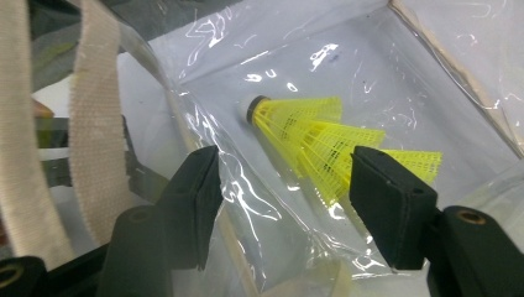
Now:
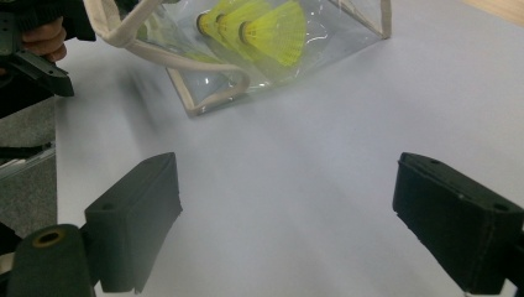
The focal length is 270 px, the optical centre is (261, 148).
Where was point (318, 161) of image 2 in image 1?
out of view
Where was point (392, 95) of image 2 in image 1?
out of view
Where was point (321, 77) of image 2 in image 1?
hidden
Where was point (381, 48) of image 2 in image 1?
out of view
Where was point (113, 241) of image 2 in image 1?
on the gripper
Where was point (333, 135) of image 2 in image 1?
out of view
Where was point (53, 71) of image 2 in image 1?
moved
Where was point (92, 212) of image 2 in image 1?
on the gripper
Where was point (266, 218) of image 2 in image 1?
out of view
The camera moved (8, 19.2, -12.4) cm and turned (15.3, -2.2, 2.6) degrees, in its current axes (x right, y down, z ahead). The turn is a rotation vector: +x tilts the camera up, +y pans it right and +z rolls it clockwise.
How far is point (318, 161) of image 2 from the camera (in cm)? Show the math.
Same point in image 1: out of view, so can't triangulate
Estimated depth ≈ 23.0 cm
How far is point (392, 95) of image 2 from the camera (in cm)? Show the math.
Same point in image 1: out of view, so can't triangulate
Estimated depth ≈ 26.0 cm
